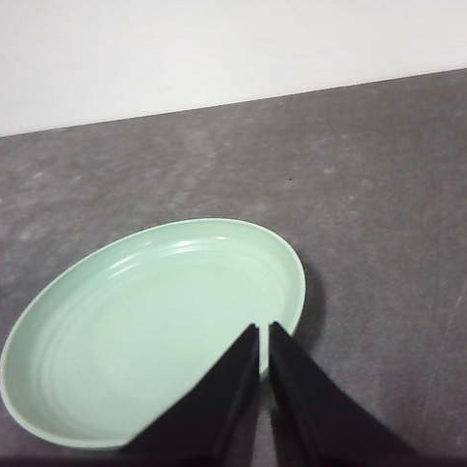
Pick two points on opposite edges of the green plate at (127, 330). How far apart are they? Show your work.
Real span: about 19.7 cm
Edges: (11, 413), (276, 235)
Span in the image = sqrt((276 - 11)^2 + (413 - 235)^2) = 319 px
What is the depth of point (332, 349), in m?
0.265
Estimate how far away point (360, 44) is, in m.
0.643
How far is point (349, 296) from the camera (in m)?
0.300
